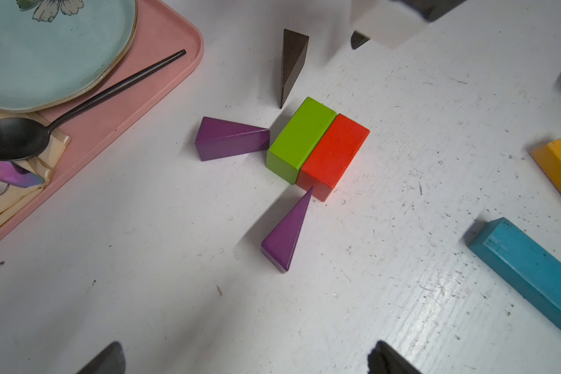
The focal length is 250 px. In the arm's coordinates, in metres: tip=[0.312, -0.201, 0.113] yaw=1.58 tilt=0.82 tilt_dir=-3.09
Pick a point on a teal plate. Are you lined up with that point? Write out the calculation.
Teal plate: at (30, 58)
Going straight down, the gripper lands at: (253, 330)
Offset right in the image: about -0.236 m
Offset up in the image: about 0.253 m
Image right, in the arm's axes = (cos(yaw), sin(yaw)) = (cos(1.58), sin(1.58)) = (-0.009, 1.000)
Image up, in the arm's axes = (-sin(yaw), cos(yaw)) = (-1.000, -0.009)
Move = offset right * image right + offset up * image up = -0.236 * (-0.009, 1.000) + 0.253 * (-1.000, -0.009) = (-0.251, -0.238) m
New position = tip + move = (0.312, -0.201) + (-0.251, -0.238) = (0.061, -0.439) m
Length of the move = sqrt((-0.251)^2 + (-0.238)^2) = 0.346 m
Lined up (within 0.02 m)? 0.346 >= 0.02, so no
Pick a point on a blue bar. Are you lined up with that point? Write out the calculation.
Blue bar: at (498, 239)
Going straight down, the gripper lands at: (253, 330)
Offset right in the image: about 0.185 m
Offset up in the image: about 0.059 m
Image right, in the arm's axes = (cos(yaw), sin(yaw)) = (cos(1.58), sin(1.58)) = (-0.009, 1.000)
Image up, in the arm's axes = (-sin(yaw), cos(yaw)) = (-1.000, -0.009)
Move = offset right * image right + offset up * image up = 0.185 * (-0.009, 1.000) + 0.059 * (-1.000, -0.009) = (-0.061, 0.184) m
New position = tip + move = (0.312, -0.201) + (-0.061, 0.184) = (0.251, -0.017) m
Length of the move = sqrt((-0.061)^2 + 0.184^2) = 0.194 m
Lined up (within 0.02 m)? 0.194 >= 0.02, so no
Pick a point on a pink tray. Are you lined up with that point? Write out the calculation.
Pink tray: at (166, 33)
Going straight down, the gripper lands at: (253, 330)
Offset right in the image: about -0.091 m
Offset up in the image: about 0.287 m
Image right, in the arm's axes = (cos(yaw), sin(yaw)) = (cos(1.58), sin(1.58)) = (-0.009, 1.000)
Image up, in the arm's axes = (-sin(yaw), cos(yaw)) = (-1.000, -0.009)
Move = offset right * image right + offset up * image up = -0.091 * (-0.009, 1.000) + 0.287 * (-1.000, -0.009) = (-0.286, -0.094) m
New position = tip + move = (0.312, -0.201) + (-0.286, -0.094) = (0.026, -0.295) m
Length of the move = sqrt((-0.286)^2 + (-0.094)^2) = 0.301 m
Lined up (within 0.02 m)? 0.301 >= 0.02, so no
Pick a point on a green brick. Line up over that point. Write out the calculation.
Green brick: at (297, 140)
Going straight down, the gripper lands at: (253, 330)
Offset right in the image: about 0.039 m
Offset up in the image: about 0.135 m
Image right, in the arm's axes = (cos(yaw), sin(yaw)) = (cos(1.58), sin(1.58)) = (-0.009, 1.000)
Image up, in the arm's axes = (-sin(yaw), cos(yaw)) = (-1.000, -0.009)
Move = offset right * image right + offset up * image up = 0.039 * (-0.009, 1.000) + 0.135 * (-1.000, -0.009) = (-0.135, 0.038) m
New position = tip + move = (0.312, -0.201) + (-0.135, 0.038) = (0.177, -0.163) m
Length of the move = sqrt((-0.135)^2 + 0.038^2) = 0.140 m
Already lined up (within 0.02 m)? 0.140 >= 0.02, so no
